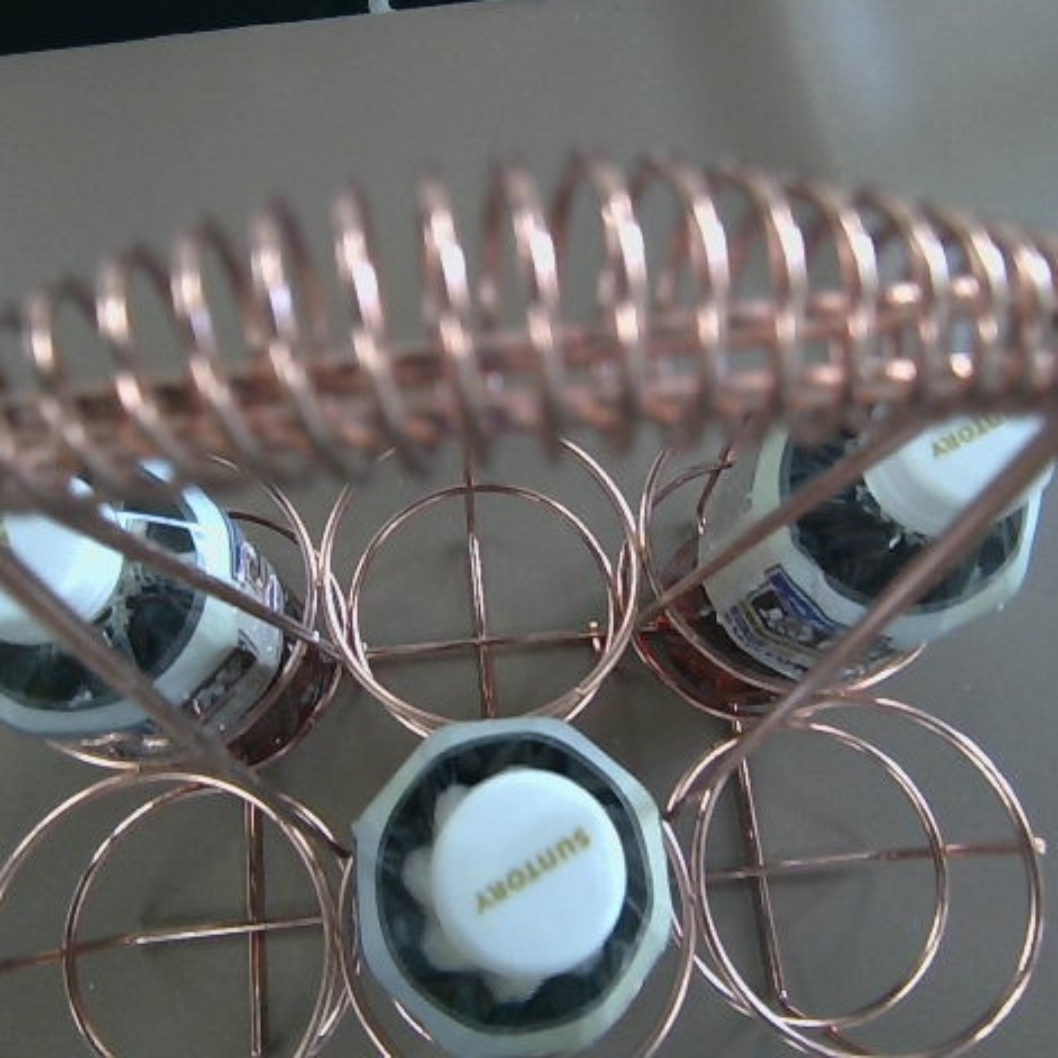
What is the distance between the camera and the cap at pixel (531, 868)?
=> 0.160 meters.
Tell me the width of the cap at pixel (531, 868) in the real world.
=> 0.030 meters.
